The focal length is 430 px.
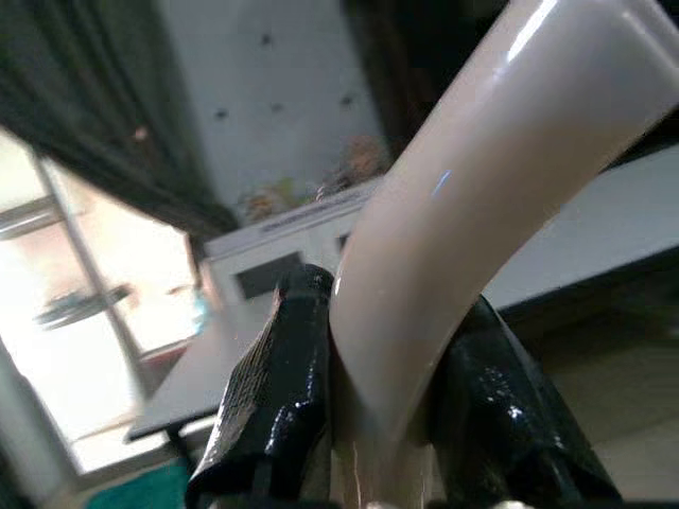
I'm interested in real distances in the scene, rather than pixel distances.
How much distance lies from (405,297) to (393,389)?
0.048 ft

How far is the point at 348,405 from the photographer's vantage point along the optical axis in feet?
0.219

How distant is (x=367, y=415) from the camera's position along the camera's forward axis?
6.6cm

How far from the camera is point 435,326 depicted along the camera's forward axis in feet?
0.196

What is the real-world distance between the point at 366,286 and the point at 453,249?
1.4 centimetres

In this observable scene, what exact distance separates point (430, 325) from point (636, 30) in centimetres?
5.1

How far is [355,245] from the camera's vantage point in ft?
0.218

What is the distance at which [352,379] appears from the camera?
0.213 feet

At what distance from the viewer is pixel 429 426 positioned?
7.0cm

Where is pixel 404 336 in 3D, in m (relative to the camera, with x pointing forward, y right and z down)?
(0.061, 0.010, 0.012)

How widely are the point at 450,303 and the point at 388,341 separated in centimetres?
1.0

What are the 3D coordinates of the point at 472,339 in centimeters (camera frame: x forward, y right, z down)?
(6.1, 2.0, 1.3)

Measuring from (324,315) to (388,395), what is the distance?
1.5 cm

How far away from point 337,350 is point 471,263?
2.4 cm

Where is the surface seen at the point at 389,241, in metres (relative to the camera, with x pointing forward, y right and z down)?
(0.060, 0.007, -0.001)

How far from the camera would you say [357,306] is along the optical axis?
6.3cm

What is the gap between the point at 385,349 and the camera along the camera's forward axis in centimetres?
6.2

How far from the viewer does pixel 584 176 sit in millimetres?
62
